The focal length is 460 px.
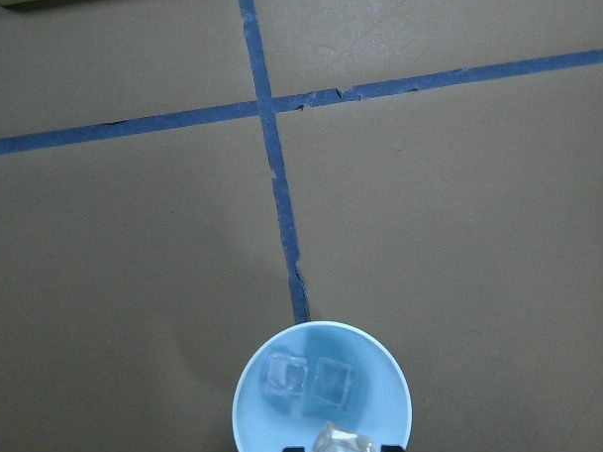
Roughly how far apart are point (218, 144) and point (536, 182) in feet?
0.680

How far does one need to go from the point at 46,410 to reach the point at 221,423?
10.2 centimetres

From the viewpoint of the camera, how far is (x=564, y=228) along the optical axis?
0.972 ft

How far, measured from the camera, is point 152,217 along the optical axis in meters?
0.282

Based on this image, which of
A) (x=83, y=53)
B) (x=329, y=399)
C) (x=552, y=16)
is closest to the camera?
(x=329, y=399)

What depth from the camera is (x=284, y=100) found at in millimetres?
295

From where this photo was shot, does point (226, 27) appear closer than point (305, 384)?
No

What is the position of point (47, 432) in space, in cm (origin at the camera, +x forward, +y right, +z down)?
(26.5, -14.8, 12.0)

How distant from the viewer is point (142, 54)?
11.52 inches

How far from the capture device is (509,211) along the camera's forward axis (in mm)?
295

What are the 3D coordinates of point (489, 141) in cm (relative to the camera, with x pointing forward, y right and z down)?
(29.9, 12.3, -5.6)

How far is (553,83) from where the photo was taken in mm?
307

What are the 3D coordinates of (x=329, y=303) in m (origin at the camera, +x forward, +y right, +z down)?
(0.282, 0.017, 0.048)

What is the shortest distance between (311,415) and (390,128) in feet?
0.604

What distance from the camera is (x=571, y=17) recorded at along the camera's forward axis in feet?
1.026

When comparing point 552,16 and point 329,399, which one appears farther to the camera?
point 552,16

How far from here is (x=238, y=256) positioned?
282 millimetres

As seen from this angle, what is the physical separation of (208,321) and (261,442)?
3.25 inches

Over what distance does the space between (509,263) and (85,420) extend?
0.903 feet

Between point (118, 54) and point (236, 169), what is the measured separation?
4.16 inches

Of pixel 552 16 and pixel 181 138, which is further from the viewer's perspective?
pixel 552 16

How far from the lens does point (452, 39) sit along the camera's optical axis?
1.003 feet

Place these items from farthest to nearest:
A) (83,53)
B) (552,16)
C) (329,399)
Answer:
1. (552,16)
2. (83,53)
3. (329,399)
